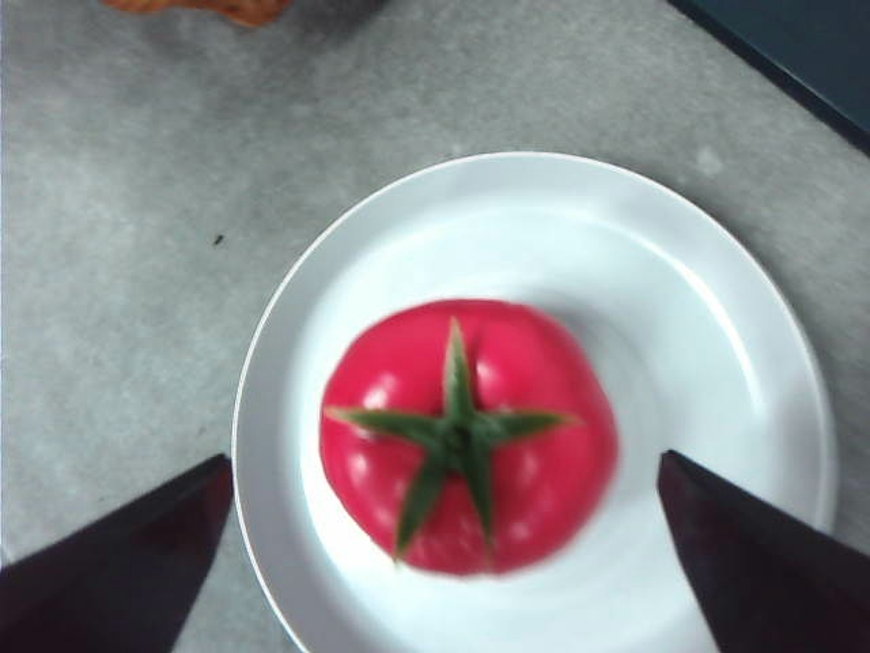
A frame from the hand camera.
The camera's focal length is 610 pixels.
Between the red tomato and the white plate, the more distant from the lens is the white plate.
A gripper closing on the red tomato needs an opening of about 3.0 in.
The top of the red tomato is 2.8 in above the tabletop.
